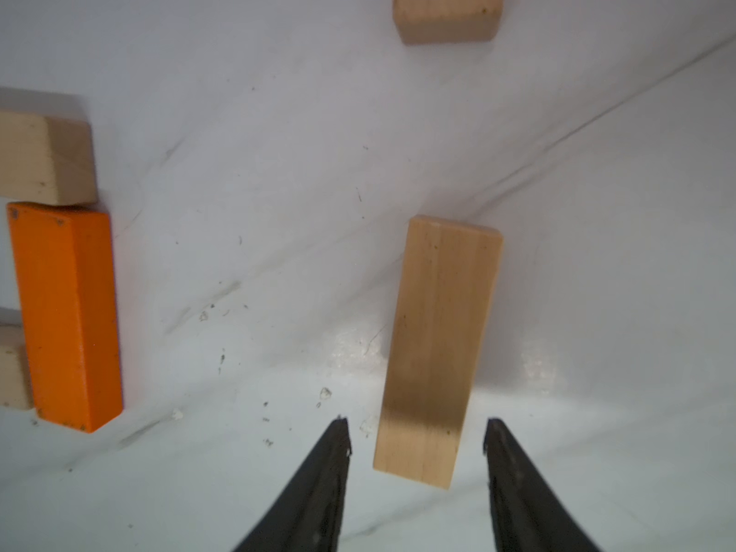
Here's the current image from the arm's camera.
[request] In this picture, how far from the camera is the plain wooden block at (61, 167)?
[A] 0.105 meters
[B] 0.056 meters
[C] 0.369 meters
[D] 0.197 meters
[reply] A
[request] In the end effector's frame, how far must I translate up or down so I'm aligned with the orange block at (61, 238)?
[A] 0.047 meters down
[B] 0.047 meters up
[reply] B
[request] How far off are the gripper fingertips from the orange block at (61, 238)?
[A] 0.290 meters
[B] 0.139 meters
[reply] B
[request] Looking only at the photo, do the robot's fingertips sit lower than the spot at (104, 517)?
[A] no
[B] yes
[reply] A
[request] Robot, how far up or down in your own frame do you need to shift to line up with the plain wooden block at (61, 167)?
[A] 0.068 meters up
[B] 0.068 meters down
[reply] A
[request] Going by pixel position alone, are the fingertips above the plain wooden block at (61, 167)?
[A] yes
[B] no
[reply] B
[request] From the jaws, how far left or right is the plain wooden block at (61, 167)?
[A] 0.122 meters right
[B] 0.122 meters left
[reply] B
